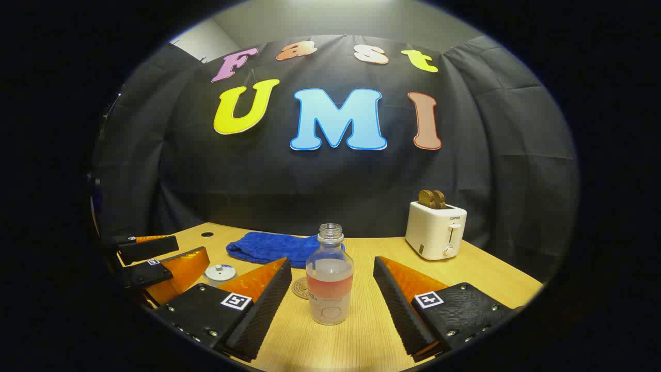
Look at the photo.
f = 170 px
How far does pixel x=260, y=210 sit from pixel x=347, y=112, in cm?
Straight line: 57.2cm.
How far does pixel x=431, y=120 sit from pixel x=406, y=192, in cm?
Straight line: 37.4cm.
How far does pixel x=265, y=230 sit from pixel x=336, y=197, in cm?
Straight line: 35.0cm.
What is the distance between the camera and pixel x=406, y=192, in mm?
Estimated at 586mm.
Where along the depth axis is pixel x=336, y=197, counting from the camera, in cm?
61.1cm or so.
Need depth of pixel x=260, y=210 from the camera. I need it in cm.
About 64.6cm from the camera.
